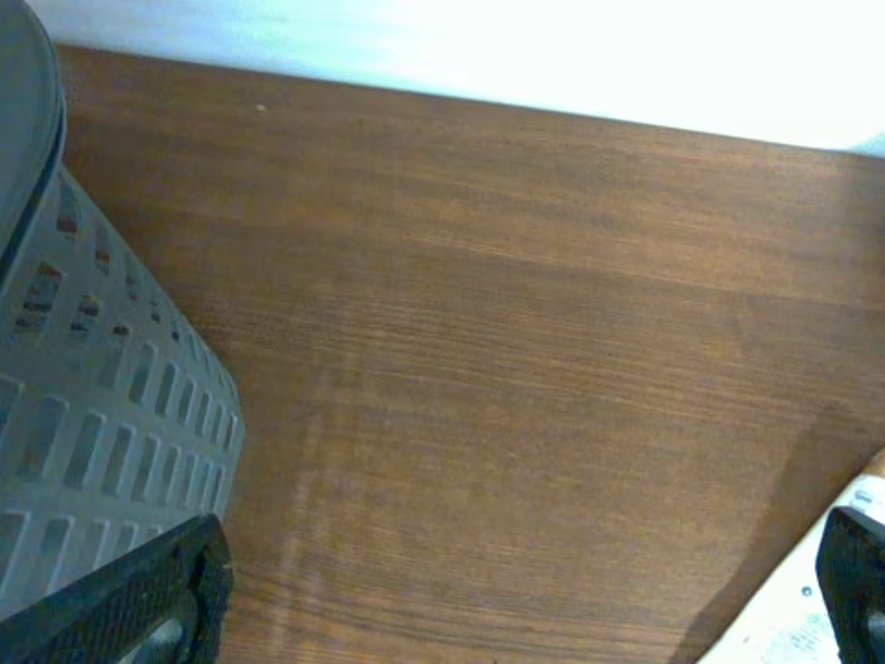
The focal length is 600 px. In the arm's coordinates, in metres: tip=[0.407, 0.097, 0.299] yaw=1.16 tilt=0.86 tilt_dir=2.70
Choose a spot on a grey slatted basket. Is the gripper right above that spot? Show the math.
Grey slatted basket: at (91, 423)
Going straight down, the gripper lands at: (509, 577)
Gap right in the picture: about -0.159 m
Gap up in the picture: about 0.049 m
Picture right, in the arm's axes = (cos(yaw), sin(yaw)) = (cos(1.16), sin(1.16)) = (0.399, 0.917)
Picture up, in the arm's axes = (-sin(yaw), cos(yaw)) = (-0.917, 0.399)
Move = gap right * picture right + gap up * picture up = -0.159 * (0.399, 0.917) + 0.049 * (-0.917, 0.399) = (-0.108, -0.126) m
Target = tip + move = (0.407, 0.097) + (-0.108, -0.126) = (0.299, -0.029) m
Distance to move = sqrt((-0.108)^2 + (-0.126)^2) = 0.166 m
Lined up (within 0.02 m)? 0.166 >= 0.02, so no
